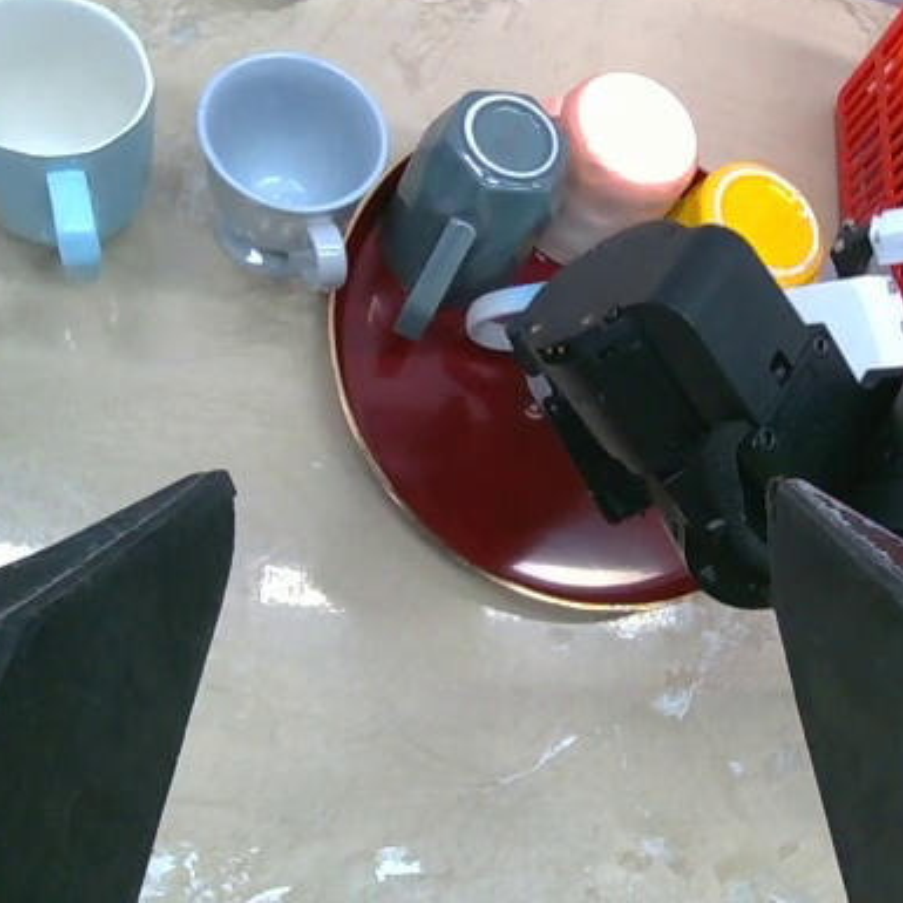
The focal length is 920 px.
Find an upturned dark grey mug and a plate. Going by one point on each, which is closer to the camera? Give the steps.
Upturned dark grey mug: pixel (486, 174), depth: about 42.4 cm
Plate: pixel (465, 460), depth: about 48.8 cm
Compare the depths: 42.4 < 48.8
Closer to the camera: upturned dark grey mug
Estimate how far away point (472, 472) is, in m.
0.49
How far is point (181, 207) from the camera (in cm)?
48.6
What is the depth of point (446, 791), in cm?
42.8
